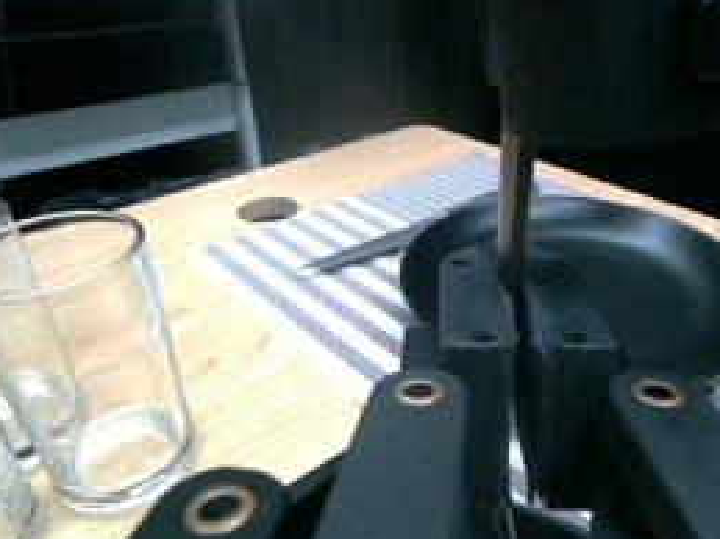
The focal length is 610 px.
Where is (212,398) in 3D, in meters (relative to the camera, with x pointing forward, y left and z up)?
(0.318, 0.073, -0.065)

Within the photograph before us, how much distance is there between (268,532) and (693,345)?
315 millimetres

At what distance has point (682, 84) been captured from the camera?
0.192ft

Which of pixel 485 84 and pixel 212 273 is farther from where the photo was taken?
pixel 485 84

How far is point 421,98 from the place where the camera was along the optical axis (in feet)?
5.061

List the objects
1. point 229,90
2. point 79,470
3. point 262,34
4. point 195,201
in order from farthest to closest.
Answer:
point 262,34, point 229,90, point 195,201, point 79,470

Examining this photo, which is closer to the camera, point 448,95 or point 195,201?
point 195,201

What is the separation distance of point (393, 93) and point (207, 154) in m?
0.860

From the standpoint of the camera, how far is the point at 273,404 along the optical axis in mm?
310

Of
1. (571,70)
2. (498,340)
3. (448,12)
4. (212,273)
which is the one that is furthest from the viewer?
(448,12)

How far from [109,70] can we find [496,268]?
2.050 metres

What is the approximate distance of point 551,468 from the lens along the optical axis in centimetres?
7.8

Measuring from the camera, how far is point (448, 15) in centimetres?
145.3

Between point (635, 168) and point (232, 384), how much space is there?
1264mm

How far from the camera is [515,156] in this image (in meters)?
0.088

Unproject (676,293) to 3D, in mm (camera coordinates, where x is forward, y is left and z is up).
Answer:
(351, -196, -15)

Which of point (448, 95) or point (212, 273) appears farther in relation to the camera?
point (448, 95)

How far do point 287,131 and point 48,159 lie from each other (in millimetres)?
889

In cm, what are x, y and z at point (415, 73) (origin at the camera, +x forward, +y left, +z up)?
(150.6, -14.2, 49.2)

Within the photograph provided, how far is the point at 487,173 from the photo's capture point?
555 mm

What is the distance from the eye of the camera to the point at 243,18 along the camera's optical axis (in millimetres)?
2113

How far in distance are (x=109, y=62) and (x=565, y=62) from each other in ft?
6.820

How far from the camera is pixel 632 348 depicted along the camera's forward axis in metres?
0.313
